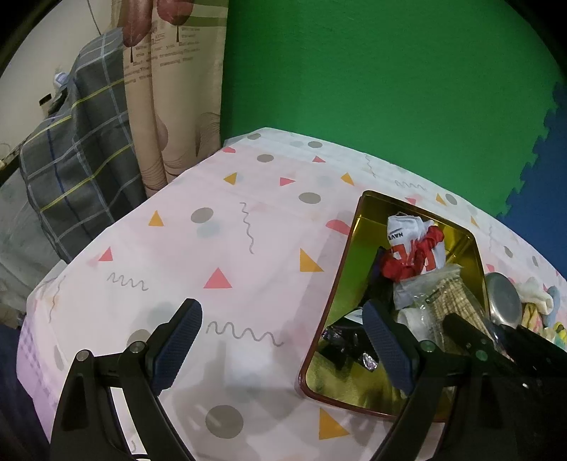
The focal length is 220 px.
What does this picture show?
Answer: It shows dark gripper fingers over a patterned table with a gold-coloured tray full of assorted packets and other items.
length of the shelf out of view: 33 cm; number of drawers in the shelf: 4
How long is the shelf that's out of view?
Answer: The shelf is 33 cm long.
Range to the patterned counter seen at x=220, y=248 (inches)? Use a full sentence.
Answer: The photo places the patterned counter seen at x=220, y=248 at a depth of 9.6 in.
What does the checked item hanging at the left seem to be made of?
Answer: Woven fabric
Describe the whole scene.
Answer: A table with a pale cloth printed with triangles, dots and squiggles stands in front of a green and blue backdrop. A gold-coloured rectangular tray on it holds a red and white packet, a clear plastic package and some dark items, with more objects at the right edge. Dark gripper fingers show along the bottom, and a curtain and a checked cloth hang at the left.
